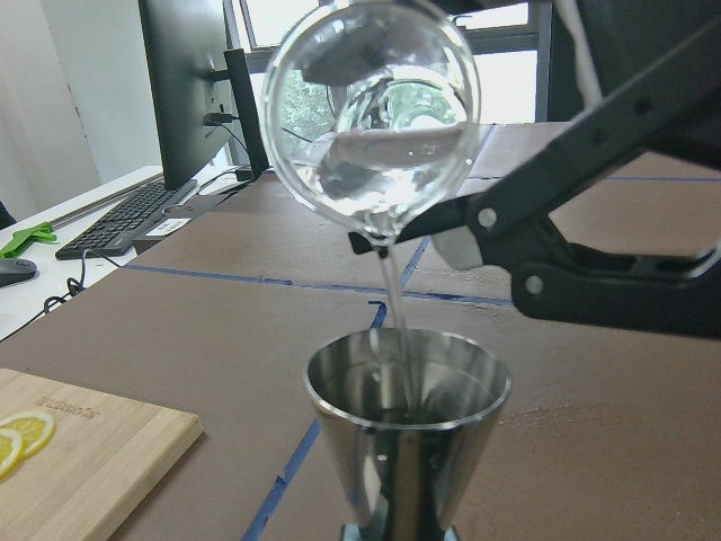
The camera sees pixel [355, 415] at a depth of 17.4 cm.
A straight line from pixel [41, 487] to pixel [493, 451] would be 31.7 cm long.
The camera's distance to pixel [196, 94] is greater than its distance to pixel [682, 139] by 87.8 cm.
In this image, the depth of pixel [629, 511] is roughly 31.8 cm.
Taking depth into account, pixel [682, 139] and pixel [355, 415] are 12.2 cm apart.
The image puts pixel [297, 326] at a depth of 54.5 cm.
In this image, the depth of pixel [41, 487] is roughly 36.1 cm.
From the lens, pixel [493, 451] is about 37.1 cm away.
